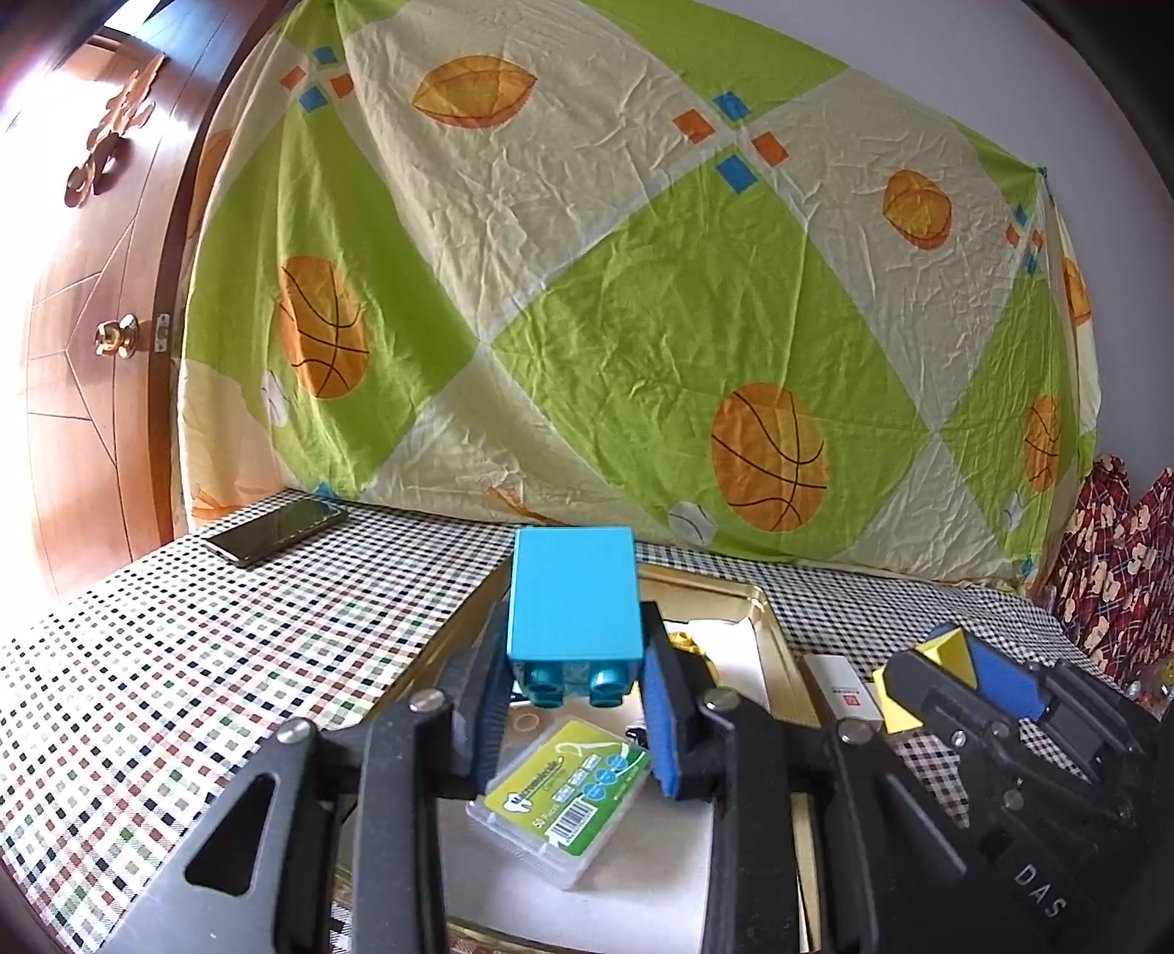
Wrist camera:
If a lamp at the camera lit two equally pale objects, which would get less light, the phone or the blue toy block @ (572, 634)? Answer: the phone
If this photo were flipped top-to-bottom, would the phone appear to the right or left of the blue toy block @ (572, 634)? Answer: left
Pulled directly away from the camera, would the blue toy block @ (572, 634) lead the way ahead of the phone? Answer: no
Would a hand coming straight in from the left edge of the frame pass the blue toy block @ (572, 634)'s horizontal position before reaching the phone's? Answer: no
